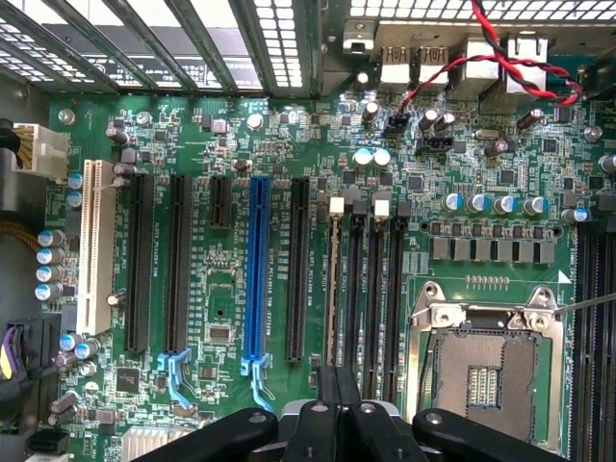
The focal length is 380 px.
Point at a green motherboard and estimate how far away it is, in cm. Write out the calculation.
Location: (386, 247)
Edges: (112, 277), (574, 269)
Span in the image = sqrt((574 - 112)^2 + (277 - 269)^2) = 462 px
True span: about 23.7 cm
Distance = focal length * true span / span in the image = 380 * 23.7 / 462 = 19.5 cm
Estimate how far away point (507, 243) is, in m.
0.186
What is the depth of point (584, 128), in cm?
19.0
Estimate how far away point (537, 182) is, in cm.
19.1
